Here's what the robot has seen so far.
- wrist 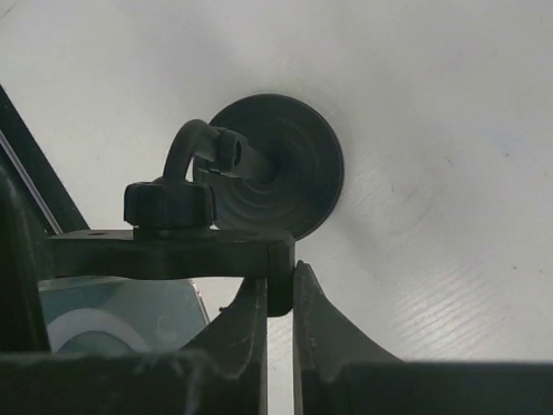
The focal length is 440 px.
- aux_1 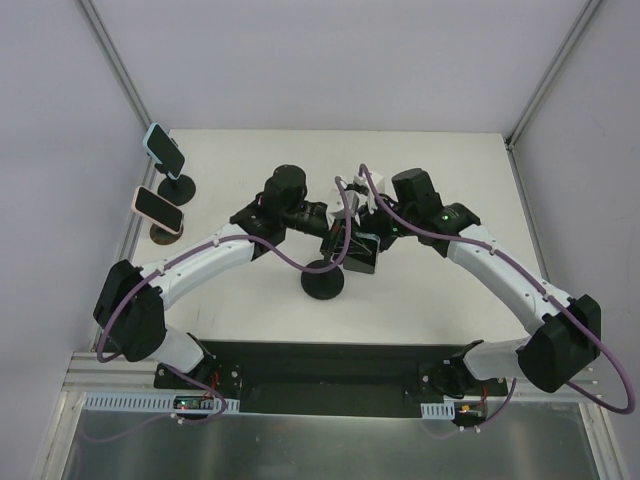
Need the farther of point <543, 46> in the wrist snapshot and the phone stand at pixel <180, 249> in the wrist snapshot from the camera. point <543, 46> in the wrist snapshot
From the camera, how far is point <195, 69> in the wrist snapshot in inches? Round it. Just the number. 14
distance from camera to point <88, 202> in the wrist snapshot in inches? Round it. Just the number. 15
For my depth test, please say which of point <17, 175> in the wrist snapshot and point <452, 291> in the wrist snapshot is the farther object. point <17, 175> in the wrist snapshot
